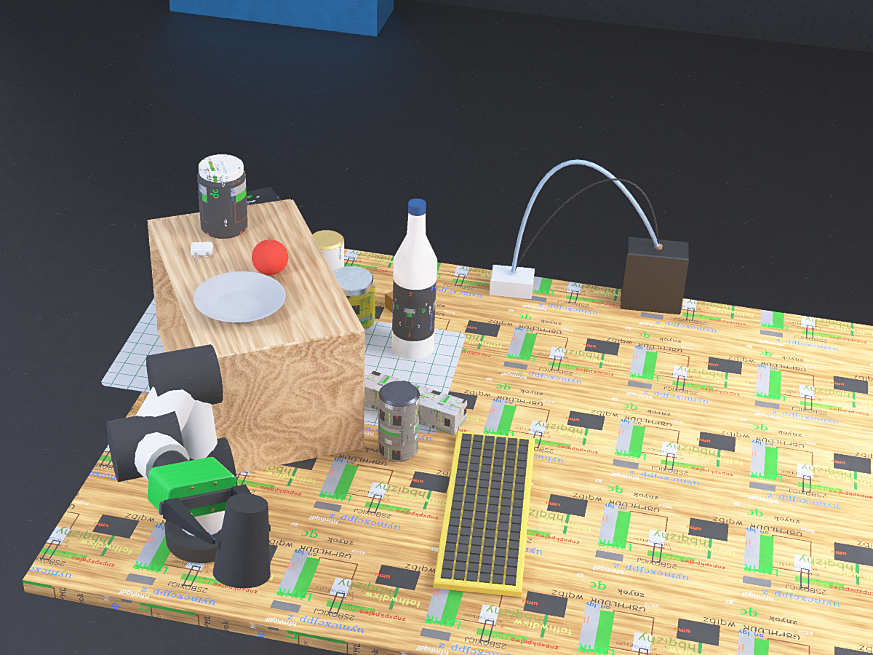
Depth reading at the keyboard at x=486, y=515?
7.5 feet.
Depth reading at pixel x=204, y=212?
8.2 feet.
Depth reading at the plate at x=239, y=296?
7.8 feet.
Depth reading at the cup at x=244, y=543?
6.1 feet.
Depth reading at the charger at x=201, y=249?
8.1 feet.
